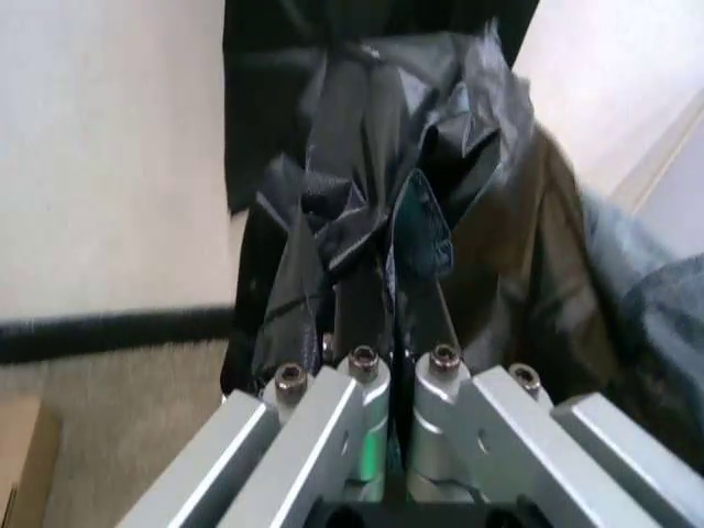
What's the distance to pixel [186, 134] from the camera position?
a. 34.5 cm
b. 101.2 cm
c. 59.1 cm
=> a.
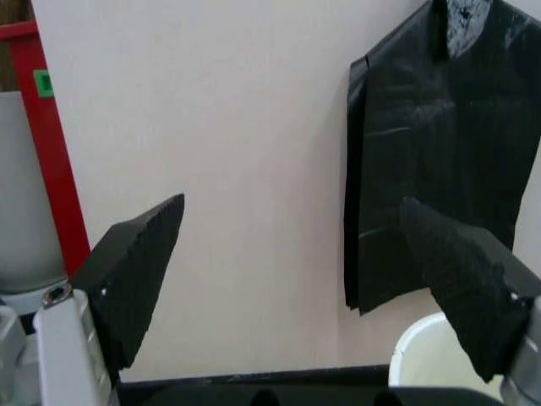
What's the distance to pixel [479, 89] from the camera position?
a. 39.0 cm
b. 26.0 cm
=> a.
